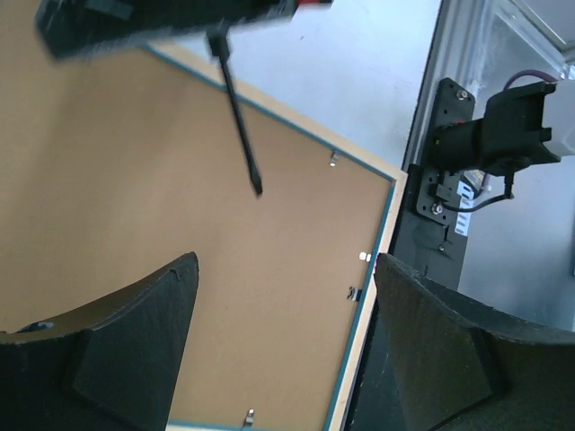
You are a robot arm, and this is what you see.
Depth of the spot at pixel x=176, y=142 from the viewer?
33.5 cm
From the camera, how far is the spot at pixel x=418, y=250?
44.9 cm
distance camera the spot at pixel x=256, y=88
37.2 cm
